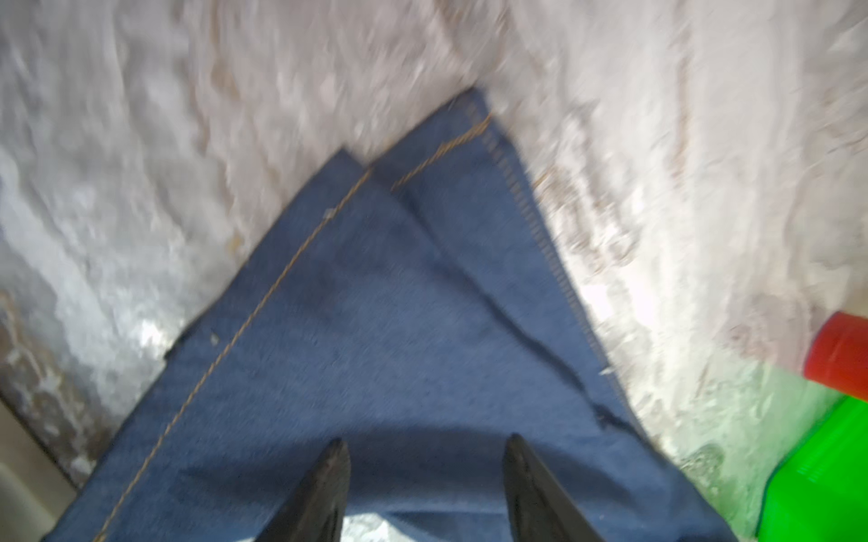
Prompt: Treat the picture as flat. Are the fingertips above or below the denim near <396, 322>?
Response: Below

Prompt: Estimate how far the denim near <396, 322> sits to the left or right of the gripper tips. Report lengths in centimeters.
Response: Left by 1.4cm

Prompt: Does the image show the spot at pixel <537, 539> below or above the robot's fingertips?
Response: Below

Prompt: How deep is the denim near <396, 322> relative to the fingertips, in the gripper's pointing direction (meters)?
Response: 0.058m

